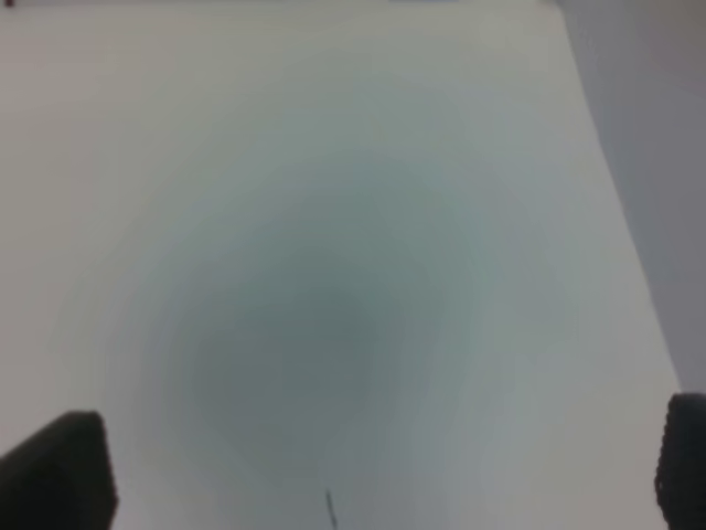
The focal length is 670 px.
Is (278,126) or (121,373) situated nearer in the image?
(121,373)

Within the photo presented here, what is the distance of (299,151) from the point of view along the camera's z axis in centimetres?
44.8

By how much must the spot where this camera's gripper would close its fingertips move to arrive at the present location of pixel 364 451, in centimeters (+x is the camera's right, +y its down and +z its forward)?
(0.3, 8.2, 28.6)

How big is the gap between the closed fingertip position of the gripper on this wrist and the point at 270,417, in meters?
0.286

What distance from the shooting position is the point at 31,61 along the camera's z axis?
41.0 cm

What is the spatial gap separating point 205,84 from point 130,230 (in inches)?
4.38

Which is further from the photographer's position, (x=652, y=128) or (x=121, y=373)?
(x=652, y=128)

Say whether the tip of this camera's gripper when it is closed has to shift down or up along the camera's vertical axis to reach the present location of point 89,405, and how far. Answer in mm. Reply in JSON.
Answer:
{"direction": "down", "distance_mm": 46}

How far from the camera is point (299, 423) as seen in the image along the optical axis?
399 millimetres

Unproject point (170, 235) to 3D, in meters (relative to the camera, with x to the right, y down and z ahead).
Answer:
(-0.111, -0.018, 0.406)

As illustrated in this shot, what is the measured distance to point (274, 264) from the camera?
0.421 meters

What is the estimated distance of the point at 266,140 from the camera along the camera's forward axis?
17.45 inches

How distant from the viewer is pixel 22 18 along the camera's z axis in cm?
41.6

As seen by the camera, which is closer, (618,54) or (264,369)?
(264,369)

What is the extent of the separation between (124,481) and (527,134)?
364 millimetres

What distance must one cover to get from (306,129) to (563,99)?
0.702ft

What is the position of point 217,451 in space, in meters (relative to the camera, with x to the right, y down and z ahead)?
(-0.078, 0.104, 0.381)

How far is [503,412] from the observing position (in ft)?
1.445

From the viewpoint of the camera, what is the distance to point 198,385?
0.387 meters

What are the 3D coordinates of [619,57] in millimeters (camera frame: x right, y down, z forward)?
(201, -159, 518)

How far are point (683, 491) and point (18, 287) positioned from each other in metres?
0.355

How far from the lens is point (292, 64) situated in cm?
46.6

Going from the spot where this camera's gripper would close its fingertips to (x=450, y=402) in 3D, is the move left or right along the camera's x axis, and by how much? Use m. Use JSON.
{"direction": "right", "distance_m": 0.058}

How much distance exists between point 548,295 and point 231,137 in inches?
9.60

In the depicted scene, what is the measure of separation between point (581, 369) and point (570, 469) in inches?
2.68
